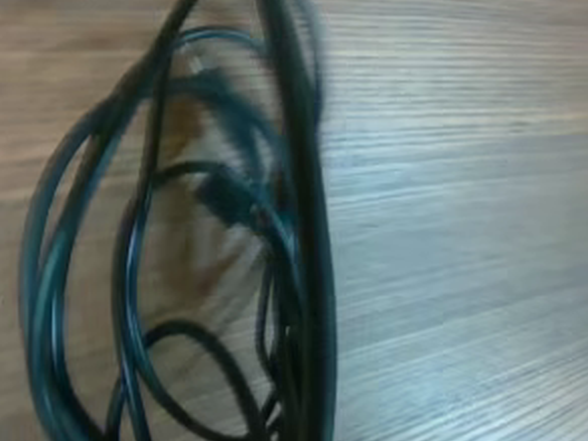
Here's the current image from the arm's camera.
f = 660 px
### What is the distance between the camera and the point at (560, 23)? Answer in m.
0.315

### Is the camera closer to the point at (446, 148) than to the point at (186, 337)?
no

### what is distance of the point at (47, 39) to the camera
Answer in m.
0.195

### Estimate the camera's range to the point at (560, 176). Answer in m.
0.331

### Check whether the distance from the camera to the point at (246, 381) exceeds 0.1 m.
yes

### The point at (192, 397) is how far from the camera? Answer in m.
0.232

